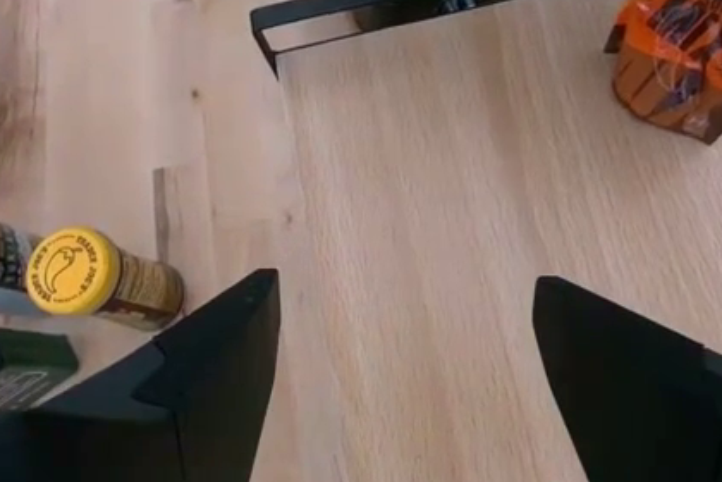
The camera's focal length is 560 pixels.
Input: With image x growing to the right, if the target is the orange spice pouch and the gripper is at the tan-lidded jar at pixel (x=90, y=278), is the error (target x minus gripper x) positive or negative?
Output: positive
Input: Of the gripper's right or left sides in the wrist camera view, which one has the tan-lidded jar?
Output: left
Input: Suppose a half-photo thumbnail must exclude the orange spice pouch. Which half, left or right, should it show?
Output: left
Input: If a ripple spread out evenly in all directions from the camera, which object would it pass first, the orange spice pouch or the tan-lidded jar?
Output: the orange spice pouch
